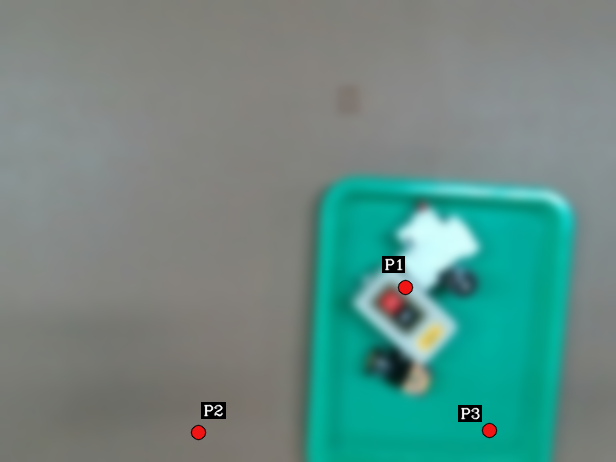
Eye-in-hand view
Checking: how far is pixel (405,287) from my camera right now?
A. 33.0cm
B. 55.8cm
B.
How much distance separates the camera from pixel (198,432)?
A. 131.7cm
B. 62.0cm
B.
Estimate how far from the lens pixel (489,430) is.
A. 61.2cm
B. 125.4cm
A.
